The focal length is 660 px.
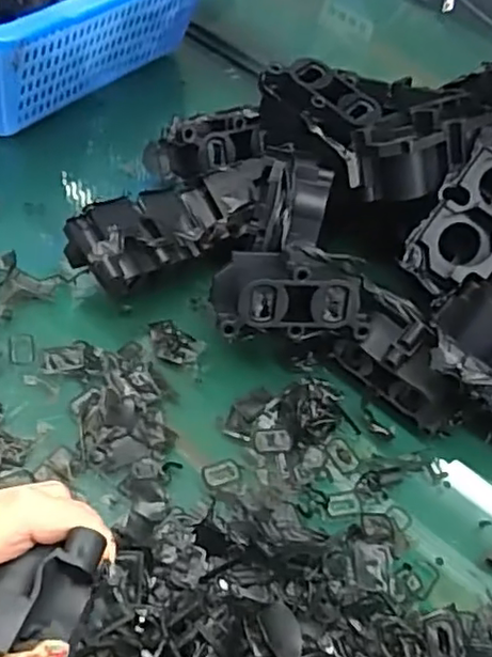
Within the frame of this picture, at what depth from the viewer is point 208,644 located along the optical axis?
0.32m

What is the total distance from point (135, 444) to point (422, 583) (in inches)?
7.53

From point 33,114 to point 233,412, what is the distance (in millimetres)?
307

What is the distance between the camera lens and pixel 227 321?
41.5 cm

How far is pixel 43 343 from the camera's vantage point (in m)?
0.44

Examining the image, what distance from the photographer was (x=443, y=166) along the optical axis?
0.45m

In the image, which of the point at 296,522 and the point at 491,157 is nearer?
the point at 296,522

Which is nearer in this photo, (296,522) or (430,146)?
(296,522)

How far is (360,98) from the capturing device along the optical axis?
1.628 ft

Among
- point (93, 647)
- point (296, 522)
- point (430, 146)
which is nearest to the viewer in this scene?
point (93, 647)

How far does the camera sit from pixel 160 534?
0.37m

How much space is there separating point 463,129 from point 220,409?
24.6cm

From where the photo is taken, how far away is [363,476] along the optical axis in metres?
0.42

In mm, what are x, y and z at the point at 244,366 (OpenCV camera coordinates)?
(-2, 29, 467)

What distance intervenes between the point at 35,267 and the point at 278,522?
25.0 centimetres

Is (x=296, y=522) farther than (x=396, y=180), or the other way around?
(x=396, y=180)

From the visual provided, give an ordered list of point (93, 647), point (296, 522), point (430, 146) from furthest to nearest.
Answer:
point (430, 146)
point (296, 522)
point (93, 647)

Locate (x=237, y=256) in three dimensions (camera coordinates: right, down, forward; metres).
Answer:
(-0.007, -0.045, 0.437)

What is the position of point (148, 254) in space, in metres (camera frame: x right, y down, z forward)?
(-0.067, -0.048, 0.446)

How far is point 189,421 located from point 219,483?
4.8 cm

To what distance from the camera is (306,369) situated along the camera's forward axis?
472mm

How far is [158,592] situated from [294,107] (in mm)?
353

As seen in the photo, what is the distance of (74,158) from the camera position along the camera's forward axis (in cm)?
57.1
